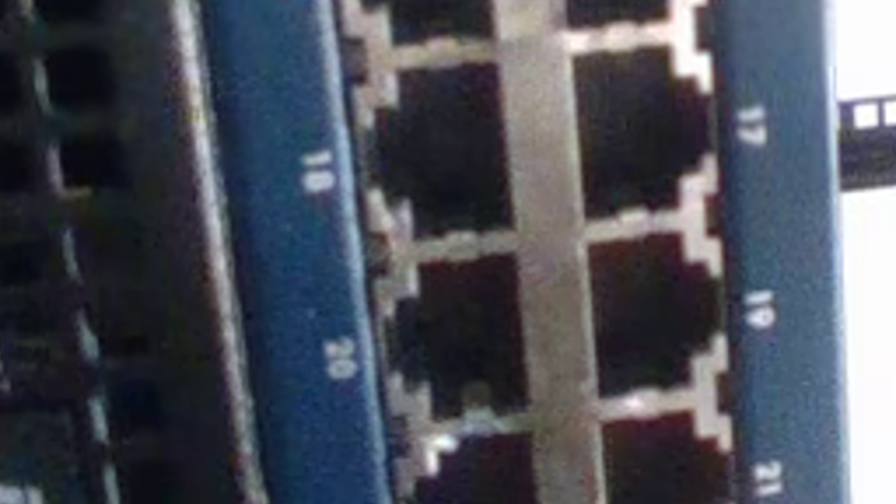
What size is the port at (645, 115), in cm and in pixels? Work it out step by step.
True size ≈ 1.2 cm
Edge pixels: (645, 50), (645, 208)
Apparent size = 208 - 50 = 158 px
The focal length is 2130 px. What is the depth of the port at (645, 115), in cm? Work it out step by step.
Distance from the camera = focal length × true size / apparent size = 2130 × 1.2 / 158 = 16.2 cm
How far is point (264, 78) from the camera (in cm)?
14.5
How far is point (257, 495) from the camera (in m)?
0.15
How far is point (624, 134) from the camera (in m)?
0.15
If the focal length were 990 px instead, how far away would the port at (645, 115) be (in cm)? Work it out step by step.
Distance from the camera = focal length × true size / apparent size = 990 × 1.2 / 158 = 7.5 cm
